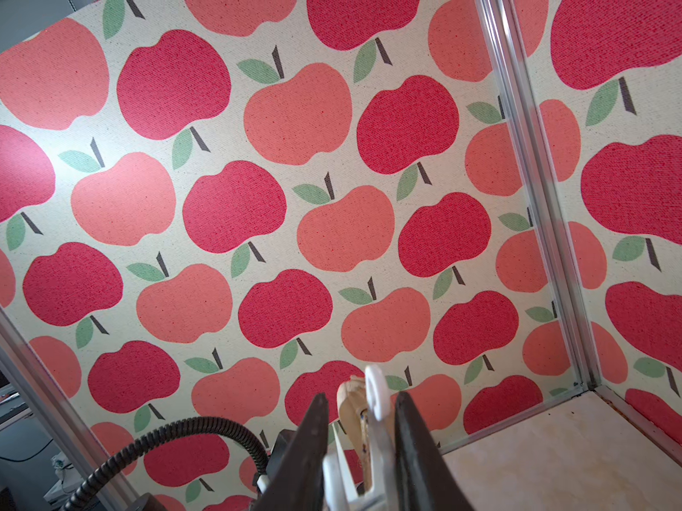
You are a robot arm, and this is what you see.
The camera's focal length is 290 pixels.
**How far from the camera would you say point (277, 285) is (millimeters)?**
Looks like 571 millimeters.

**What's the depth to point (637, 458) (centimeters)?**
Roughly 44.0 centimeters from the viewpoint.

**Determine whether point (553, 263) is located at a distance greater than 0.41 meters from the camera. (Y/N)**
Y.

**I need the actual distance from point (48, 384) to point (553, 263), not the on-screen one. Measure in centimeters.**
I get 104.1 centimeters.

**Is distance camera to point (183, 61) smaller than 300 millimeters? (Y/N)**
N.

